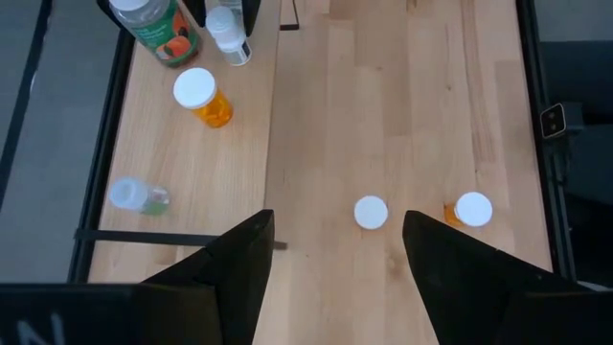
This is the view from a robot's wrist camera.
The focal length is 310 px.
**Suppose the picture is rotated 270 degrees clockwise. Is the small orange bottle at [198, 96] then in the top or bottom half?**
bottom

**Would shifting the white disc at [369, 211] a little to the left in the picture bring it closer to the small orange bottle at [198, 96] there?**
yes

